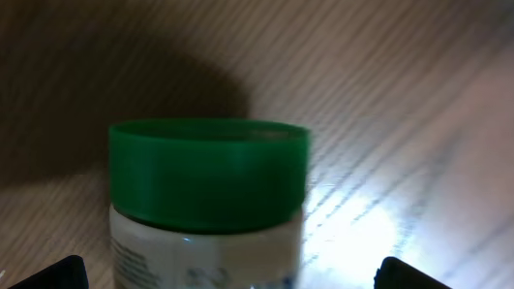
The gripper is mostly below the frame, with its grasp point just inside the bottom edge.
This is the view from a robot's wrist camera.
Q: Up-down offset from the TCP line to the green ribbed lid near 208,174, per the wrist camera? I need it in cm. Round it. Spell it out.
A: up: four centimetres
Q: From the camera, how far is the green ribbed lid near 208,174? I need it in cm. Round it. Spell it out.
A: eight centimetres
